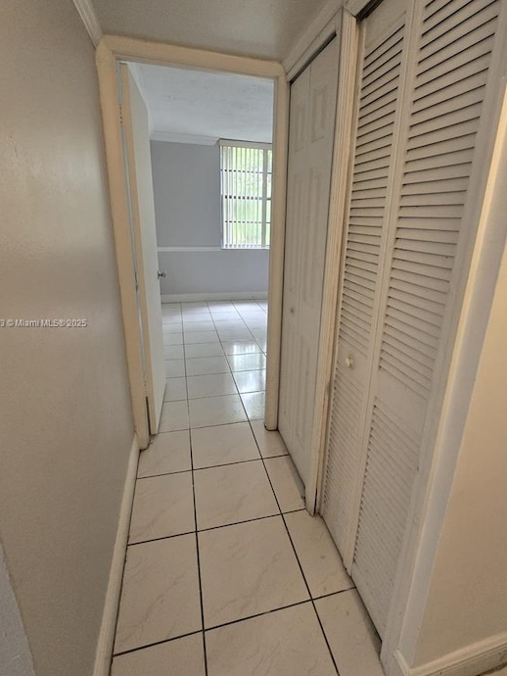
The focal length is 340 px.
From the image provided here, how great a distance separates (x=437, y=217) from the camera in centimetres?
78

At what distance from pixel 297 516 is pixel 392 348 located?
1107 mm

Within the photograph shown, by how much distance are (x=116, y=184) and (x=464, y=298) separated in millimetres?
1644

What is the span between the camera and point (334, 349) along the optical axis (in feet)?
4.53

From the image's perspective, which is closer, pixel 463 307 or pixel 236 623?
pixel 463 307

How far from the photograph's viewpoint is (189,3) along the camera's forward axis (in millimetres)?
1187

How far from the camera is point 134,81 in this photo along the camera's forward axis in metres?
1.76

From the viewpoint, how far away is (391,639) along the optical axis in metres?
1.07

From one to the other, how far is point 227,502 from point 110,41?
2.22 m

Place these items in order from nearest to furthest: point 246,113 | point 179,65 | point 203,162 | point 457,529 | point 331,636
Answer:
point 457,529 → point 331,636 → point 179,65 → point 246,113 → point 203,162

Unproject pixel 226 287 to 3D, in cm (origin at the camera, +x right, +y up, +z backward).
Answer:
(-41, 82, -540)

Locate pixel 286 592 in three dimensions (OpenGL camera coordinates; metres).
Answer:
(0.13, -0.99, -1.36)

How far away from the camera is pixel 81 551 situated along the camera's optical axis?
1.03m

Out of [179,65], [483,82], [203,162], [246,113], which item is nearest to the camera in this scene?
[483,82]

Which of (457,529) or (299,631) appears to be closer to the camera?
(457,529)

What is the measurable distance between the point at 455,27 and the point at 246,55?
120 cm

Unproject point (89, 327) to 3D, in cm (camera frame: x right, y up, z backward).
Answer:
(-58, 4, -124)

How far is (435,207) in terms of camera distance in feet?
2.60

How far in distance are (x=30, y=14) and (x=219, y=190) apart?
4.27m

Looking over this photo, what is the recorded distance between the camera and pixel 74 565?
970mm

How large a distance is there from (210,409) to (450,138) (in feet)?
7.24

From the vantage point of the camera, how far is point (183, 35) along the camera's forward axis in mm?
1420

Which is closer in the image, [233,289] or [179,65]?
[179,65]
